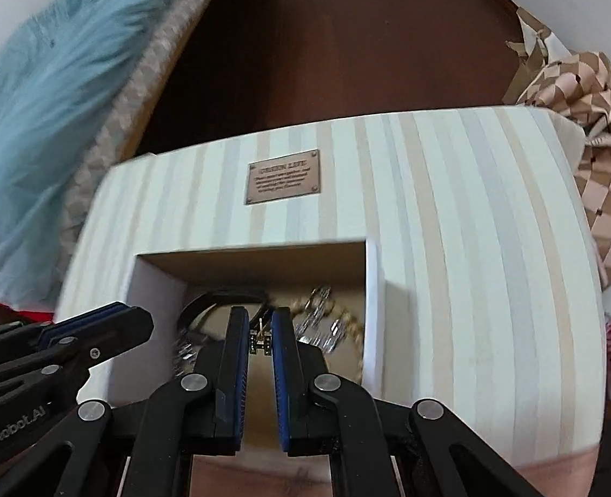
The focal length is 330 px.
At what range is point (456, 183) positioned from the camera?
250 mm

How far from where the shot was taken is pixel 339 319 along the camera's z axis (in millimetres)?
235

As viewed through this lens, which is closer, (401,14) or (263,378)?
(263,378)

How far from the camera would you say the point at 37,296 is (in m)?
0.364

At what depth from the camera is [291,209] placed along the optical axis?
0.291m

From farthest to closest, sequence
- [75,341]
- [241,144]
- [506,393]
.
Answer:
[241,144] → [506,393] → [75,341]

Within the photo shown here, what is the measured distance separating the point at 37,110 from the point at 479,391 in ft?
2.162

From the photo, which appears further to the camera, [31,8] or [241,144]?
[31,8]

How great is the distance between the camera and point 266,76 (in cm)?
112.0

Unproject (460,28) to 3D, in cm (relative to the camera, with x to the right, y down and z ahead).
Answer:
(60.4, -77.9, 93.0)

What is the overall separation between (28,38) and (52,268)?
1761 millimetres

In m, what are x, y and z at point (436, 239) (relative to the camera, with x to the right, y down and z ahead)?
(0.099, -0.006, 0.240)

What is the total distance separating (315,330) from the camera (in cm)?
23.8

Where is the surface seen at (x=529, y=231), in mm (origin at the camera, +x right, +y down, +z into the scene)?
(174, -10, 216)

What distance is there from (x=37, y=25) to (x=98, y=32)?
1486 mm

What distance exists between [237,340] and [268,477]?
17.6 centimetres

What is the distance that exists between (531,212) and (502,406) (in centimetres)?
14.5

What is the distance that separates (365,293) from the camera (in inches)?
9.35

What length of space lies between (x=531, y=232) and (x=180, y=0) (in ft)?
3.296

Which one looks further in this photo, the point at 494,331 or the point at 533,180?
the point at 533,180

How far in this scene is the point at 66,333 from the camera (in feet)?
0.389

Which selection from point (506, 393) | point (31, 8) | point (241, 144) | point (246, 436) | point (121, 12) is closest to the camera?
point (506, 393)

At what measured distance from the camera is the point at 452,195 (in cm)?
24.8
